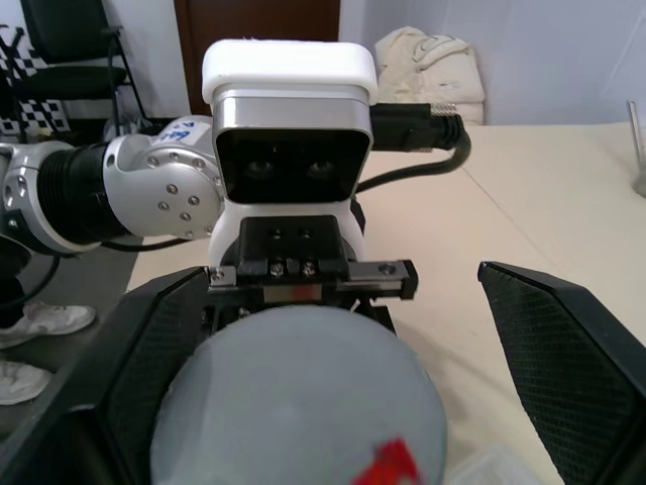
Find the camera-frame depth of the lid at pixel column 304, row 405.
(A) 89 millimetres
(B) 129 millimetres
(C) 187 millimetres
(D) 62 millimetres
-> (D) 62 millimetres
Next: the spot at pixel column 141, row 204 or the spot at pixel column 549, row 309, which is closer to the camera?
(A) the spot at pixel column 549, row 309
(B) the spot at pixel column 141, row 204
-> (A) the spot at pixel column 549, row 309
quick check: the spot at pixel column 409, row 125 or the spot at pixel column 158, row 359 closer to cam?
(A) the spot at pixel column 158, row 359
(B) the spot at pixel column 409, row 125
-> (A) the spot at pixel column 158, row 359
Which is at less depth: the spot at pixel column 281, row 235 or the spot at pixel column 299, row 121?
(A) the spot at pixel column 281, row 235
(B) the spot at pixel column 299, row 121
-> (B) the spot at pixel column 299, row 121
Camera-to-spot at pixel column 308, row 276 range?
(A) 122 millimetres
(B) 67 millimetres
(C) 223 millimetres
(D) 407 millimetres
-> (A) 122 millimetres
